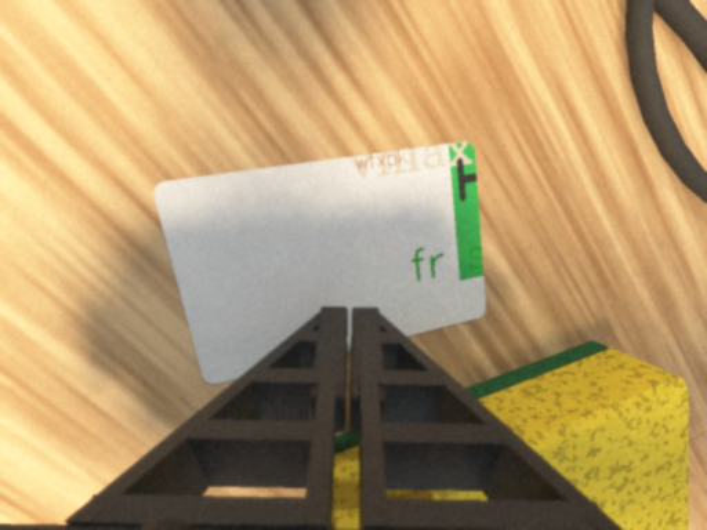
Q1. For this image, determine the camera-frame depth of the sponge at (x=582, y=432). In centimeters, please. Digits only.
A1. 8.9

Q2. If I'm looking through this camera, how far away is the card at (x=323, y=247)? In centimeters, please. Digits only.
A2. 9.4

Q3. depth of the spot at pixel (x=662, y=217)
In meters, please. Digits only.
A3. 0.122

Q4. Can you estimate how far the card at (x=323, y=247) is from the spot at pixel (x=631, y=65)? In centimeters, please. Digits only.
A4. 10.9

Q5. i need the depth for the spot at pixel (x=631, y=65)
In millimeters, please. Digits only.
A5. 105

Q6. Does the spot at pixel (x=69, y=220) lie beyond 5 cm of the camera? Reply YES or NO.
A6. YES

